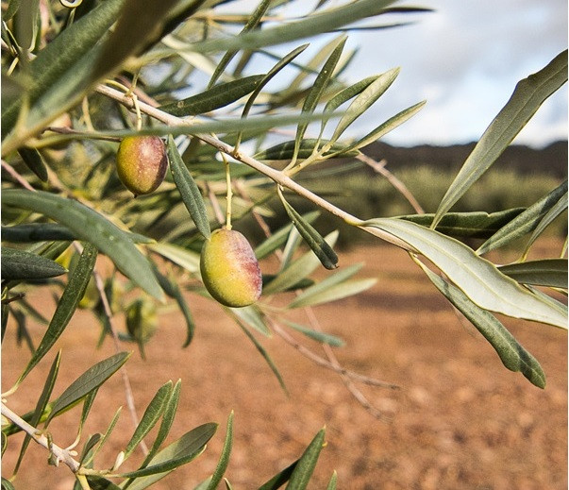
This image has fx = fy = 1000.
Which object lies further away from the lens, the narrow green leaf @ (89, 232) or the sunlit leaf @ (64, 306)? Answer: the sunlit leaf
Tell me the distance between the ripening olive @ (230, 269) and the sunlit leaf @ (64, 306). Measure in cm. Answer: The distance is about 4.9 cm.
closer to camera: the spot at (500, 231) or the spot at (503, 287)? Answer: That would be the spot at (503, 287).
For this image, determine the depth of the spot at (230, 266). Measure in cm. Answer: Looks like 28.4 cm.
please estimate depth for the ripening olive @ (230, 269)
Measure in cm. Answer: It's about 28.4 cm away.
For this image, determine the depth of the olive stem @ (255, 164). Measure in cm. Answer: 27.8 cm, roughly.
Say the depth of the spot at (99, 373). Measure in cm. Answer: Roughly 28.6 cm from the viewpoint.
